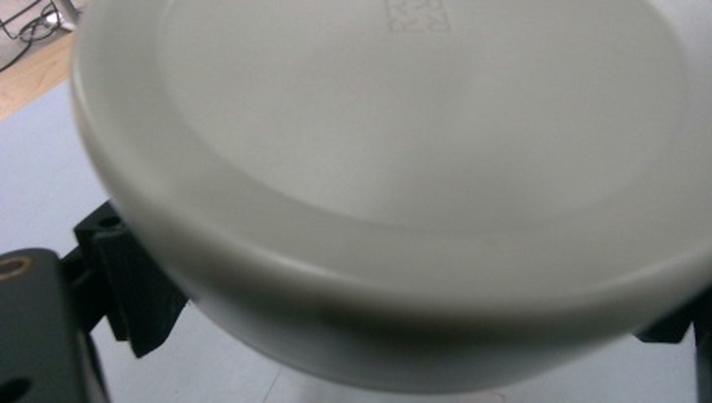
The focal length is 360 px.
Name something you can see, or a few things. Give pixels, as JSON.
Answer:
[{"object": "bowl", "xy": [403, 202]}, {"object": "small embossed stamp", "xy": [418, 15]}]

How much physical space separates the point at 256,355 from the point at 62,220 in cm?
16.1

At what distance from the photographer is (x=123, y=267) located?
75 millimetres

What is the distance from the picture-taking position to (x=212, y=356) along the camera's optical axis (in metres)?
0.189

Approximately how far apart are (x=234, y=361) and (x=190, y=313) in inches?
1.52

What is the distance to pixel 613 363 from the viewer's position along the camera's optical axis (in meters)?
0.193

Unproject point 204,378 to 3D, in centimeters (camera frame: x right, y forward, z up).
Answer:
(-7.6, 18.3, -9.0)

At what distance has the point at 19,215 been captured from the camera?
0.776 ft

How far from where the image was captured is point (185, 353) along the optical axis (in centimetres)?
19.0

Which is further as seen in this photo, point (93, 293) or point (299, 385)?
point (299, 385)

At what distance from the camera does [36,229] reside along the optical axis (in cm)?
23.1

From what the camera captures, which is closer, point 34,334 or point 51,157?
point 34,334

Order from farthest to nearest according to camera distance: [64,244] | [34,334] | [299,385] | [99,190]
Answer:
[99,190] → [64,244] → [299,385] → [34,334]

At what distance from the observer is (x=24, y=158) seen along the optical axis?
26.5 cm

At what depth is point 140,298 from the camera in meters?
0.079

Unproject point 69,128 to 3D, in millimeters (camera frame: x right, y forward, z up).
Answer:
(-226, 286, 57)

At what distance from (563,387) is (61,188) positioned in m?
0.334
